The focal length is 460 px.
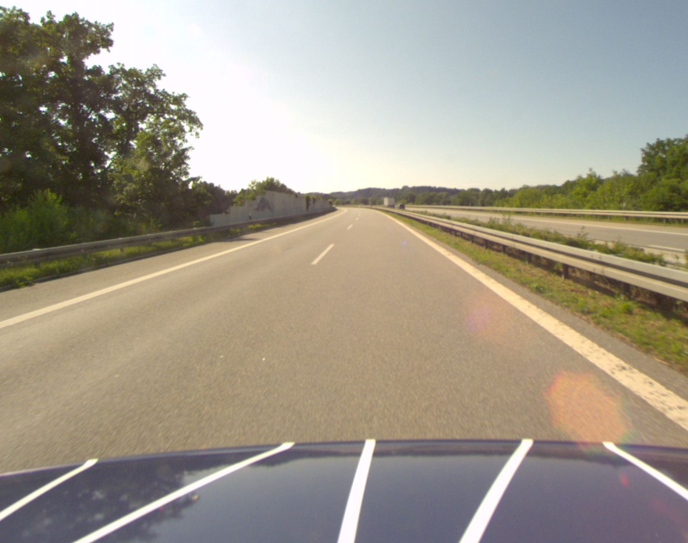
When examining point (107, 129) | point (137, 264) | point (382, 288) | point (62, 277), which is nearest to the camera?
point (382, 288)

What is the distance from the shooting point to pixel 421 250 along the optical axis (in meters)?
15.9

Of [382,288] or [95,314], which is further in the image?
[382,288]

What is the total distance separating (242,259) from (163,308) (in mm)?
7132

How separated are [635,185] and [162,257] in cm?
3553

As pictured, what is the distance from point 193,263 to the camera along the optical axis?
582 inches

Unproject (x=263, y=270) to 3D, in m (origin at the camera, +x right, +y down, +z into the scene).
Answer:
(-2.06, -0.07, 12.21)

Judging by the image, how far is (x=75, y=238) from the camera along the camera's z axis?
17.0 m

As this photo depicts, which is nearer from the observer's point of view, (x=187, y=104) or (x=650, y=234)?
(x=650, y=234)

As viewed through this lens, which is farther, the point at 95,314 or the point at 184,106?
the point at 184,106

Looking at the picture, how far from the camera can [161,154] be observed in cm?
2769

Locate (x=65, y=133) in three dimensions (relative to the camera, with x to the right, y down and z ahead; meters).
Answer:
(-26.22, -13.22, 44.14)

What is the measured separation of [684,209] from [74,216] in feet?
111

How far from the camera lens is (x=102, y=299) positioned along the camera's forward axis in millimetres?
9595

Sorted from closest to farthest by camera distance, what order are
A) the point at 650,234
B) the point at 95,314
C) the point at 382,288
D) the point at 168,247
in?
the point at 95,314, the point at 382,288, the point at 168,247, the point at 650,234

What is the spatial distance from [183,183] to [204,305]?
23964 mm

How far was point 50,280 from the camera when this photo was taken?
1166 centimetres

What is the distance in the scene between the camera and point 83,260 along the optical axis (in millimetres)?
14199

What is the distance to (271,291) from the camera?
9.26 metres

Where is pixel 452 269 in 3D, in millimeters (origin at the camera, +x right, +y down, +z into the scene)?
(2658, -72, 11191)

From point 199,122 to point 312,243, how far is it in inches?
1506

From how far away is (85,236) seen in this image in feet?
61.8

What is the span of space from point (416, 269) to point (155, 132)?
73.3 feet
